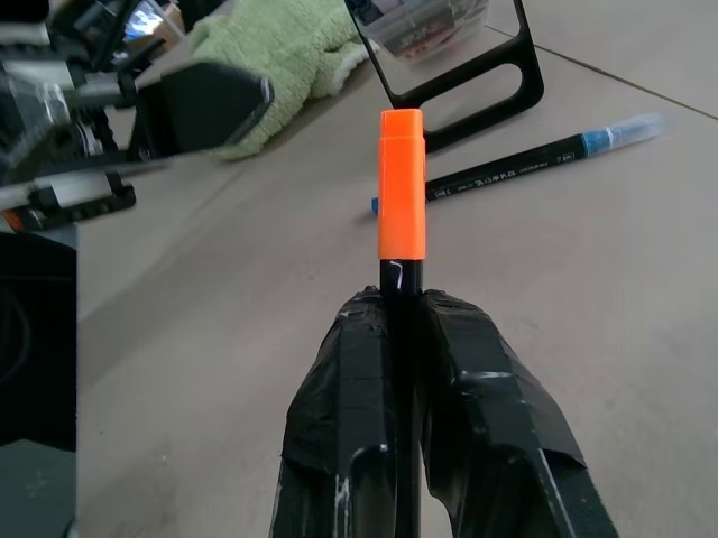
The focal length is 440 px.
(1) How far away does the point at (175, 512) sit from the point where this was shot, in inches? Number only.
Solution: 8.1
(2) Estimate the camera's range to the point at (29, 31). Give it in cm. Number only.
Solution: 14.9
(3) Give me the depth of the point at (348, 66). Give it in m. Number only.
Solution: 0.313
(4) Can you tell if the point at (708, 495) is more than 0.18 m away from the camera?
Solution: No.
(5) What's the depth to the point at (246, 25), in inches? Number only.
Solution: 12.8
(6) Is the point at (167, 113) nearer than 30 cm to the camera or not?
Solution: Yes.
